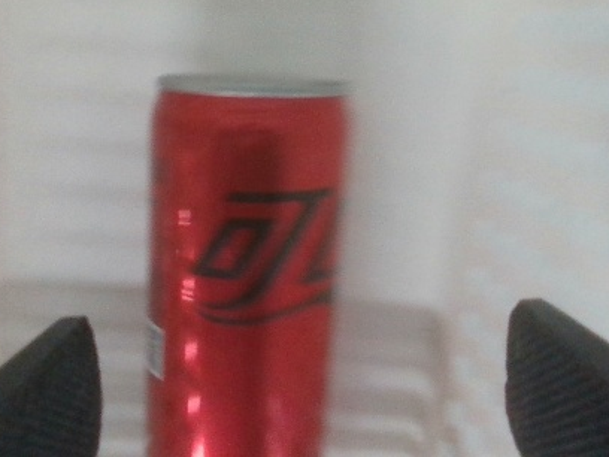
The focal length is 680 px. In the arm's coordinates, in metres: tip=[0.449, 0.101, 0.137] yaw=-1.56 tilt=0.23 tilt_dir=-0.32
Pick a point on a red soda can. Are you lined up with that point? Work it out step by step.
Red soda can: pixel (245, 278)
Where the gripper would land: (286, 270)
Error right in the image: about -0.011 m
Error up in the image: about -0.002 m
Image right, in the arm's axes = (cos(yaw), sin(yaw)) = (cos(-1.56), sin(-1.56)) = (0.011, -1.000)
Image up, in the arm's axes = (-sin(yaw), cos(yaw)) = (1.000, 0.011)
Move = error right * image right + error up * image up = -0.011 * (0.011, -1.000) + (-0.002) * (1.000, 0.011) = (-0.002, 0.011) m
Target = tip + move = (0.449, 0.101) + (-0.002, 0.011) = (0.447, 0.112) m
Length of the move = sqrt((-0.002)^2 + 0.011^2) = 0.011 m
Lined up (within 0.02 m)? 0.011 < 0.02, so yes
